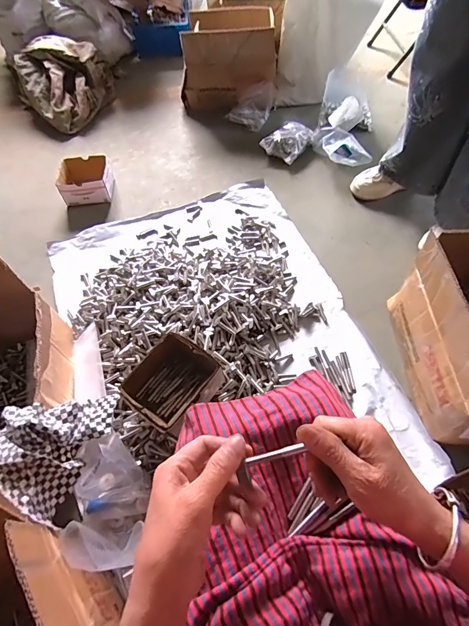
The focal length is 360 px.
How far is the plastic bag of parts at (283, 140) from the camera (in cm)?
127.5
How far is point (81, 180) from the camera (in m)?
1.14
